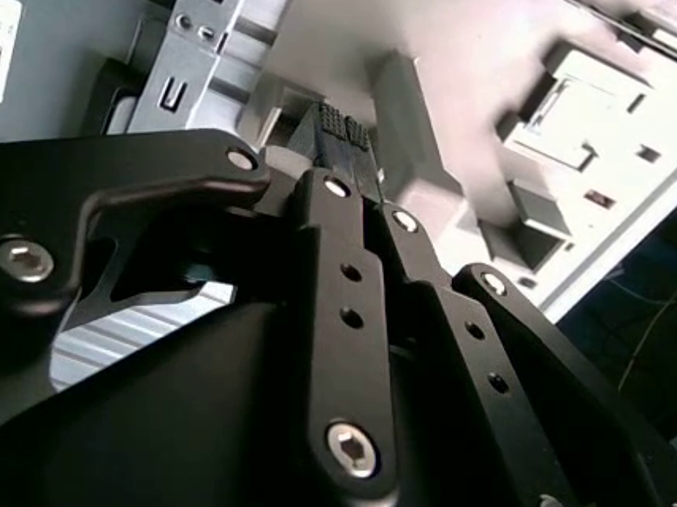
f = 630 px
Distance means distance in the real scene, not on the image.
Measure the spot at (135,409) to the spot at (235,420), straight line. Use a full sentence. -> Measured in 3D, the distance from the spot at (135,409) to the spot at (235,420) is 0.012 m.
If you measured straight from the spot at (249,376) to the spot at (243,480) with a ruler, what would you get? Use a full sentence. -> Taking depth into account, the spot at (249,376) and the spot at (243,480) are 0.016 m apart.
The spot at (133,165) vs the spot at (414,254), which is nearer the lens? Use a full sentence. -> Between the spot at (133,165) and the spot at (414,254), the lens is nearest to the spot at (133,165).
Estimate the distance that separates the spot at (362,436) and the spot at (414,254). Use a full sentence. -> The spot at (362,436) and the spot at (414,254) sit about 0.058 m from each other.
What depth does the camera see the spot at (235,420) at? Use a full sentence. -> The spot at (235,420) is at a depth of 0.073 m.
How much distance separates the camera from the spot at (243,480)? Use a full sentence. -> From the lens, the spot at (243,480) is about 0.066 m away.
